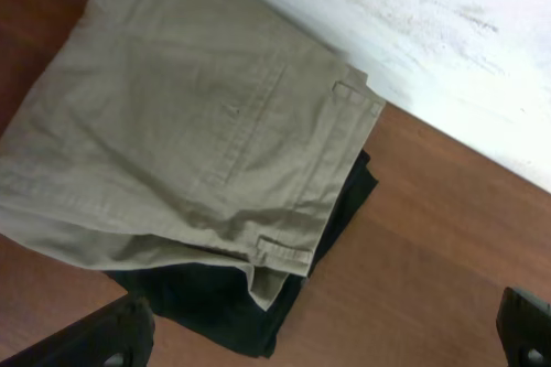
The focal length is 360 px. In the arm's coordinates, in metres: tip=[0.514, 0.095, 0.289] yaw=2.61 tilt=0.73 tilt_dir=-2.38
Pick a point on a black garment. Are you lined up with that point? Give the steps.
Black garment: at (196, 294)
Spot straight below the gripper: (261, 281)
Offset right in the picture ≈ -0.057 m
Offset up in the picture ≈ -0.013 m
Picture right, in the arm's axes = (cos(yaw), sin(yaw)) = (cos(2.61), sin(2.61)) = (-0.862, 0.507)
Picture up, in the arm's axes = (-sin(yaw), cos(yaw)) = (-0.507, -0.862)
Move = offset right × picture right + offset up × picture up = -0.057 × (-0.862, 0.507) + (-0.013) × (-0.507, -0.862) = (0.056, -0.018) m
Goal = tip + move = (0.514, 0.095) + (0.056, -0.018) = (0.570, 0.077) m
Length of the move = √(0.056² + (-0.018)²) = 0.059 m
Lined up (within 0.02 m)? 0.059 ≥ 0.02, so no
